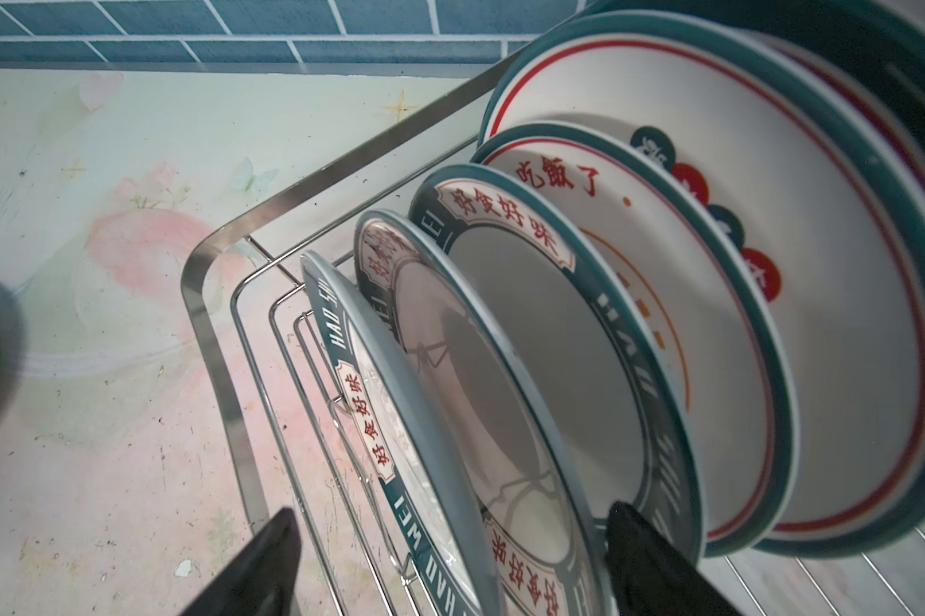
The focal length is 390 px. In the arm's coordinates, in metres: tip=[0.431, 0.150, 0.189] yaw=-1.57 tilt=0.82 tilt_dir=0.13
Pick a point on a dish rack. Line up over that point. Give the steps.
Dish rack: pixel (891, 588)
Spot straight below the gripper: (479, 481)
Offset right in the picture ≈ 0.230 m
Offset up in the picture ≈ -0.052 m
Picture right, in the arm's axes = (cos(yaw), sin(yaw)) = (cos(-1.57), sin(-1.57)) = (0.001, -1.000)
Picture up, in the arm's axes = (-sin(yaw), cos(yaw)) = (1.000, 0.001)
Move = offset right × picture right + offset up × picture up = 0.230 × (0.001, -1.000) + (-0.052) × (1.000, 0.001) = (-0.052, -0.230) m
New position = tip + move = (0.431, 0.150) + (-0.052, -0.230) = (0.379, -0.080) m
Distance to move = √((-0.052)² + (-0.230)²) = 0.236 m
Lined up before the move (within 0.02 m)? 0.236 ≥ 0.02, so no
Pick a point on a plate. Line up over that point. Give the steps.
Plate: pixel (646, 223)
Spot straight below the gripper: (479, 481)
Offset right in the picture ≈ 0.062 m
Offset up in the picture ≈ 0.078 m
Picture right, in the arm's axes = (cos(yaw), sin(yaw)) = (cos(-1.57), sin(-1.57)) = (0.001, -1.000)
Picture up, in the arm's axes = (-sin(yaw), cos(yaw)) = (1.000, 0.001)
Move = offset right × picture right + offset up × picture up = 0.062 × (0.001, -1.000) + 0.078 × (1.000, 0.001) = (0.078, -0.062) m
New position = tip + move = (0.431, 0.150) + (0.078, -0.062) = (0.509, 0.088) m
Distance to move = √(0.078² + (-0.062)²) = 0.100 m
Lined up before the move (within 0.02 m)? 0.100 ≥ 0.02, so no
